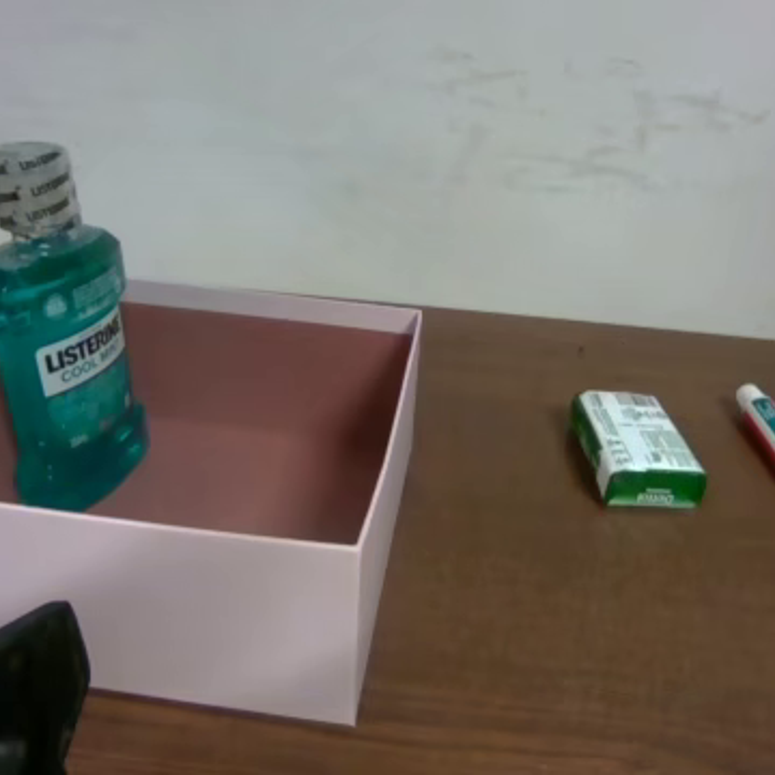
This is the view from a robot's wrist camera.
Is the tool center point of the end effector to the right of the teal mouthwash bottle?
yes
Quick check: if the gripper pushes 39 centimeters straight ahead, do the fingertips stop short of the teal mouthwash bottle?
no
